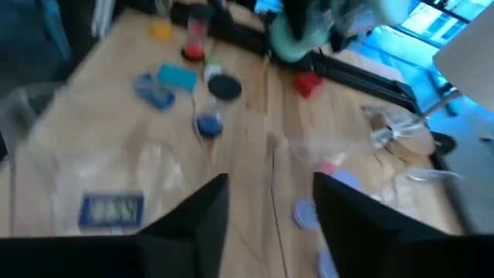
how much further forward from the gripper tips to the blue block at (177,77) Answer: around 0.341 metres
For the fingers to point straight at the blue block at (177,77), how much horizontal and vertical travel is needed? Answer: 0.139 metres left, 0.005 metres up
